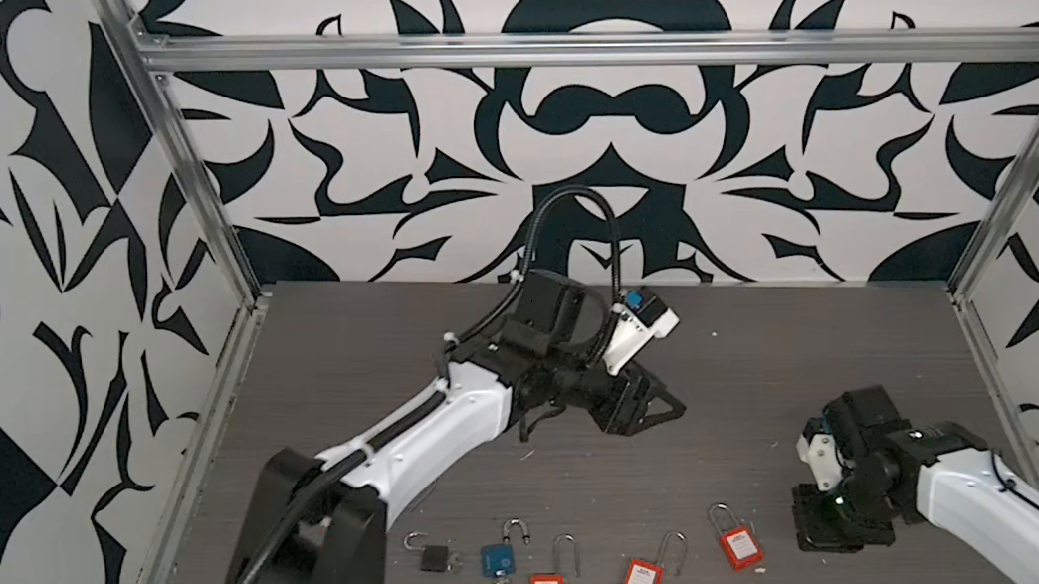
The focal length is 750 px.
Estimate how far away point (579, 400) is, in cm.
77.6
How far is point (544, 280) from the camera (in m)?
0.717
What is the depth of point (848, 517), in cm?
75.4
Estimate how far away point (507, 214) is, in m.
1.177
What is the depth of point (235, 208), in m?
1.168
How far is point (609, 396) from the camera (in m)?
0.785
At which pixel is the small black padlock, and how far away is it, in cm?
(430, 557), 94.0 cm
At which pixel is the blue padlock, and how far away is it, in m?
(502, 558), 0.927 m
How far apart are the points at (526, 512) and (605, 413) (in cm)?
28.2
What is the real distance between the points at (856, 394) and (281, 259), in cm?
93.8
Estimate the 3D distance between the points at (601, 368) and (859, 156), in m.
0.603
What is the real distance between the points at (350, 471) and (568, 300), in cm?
29.1
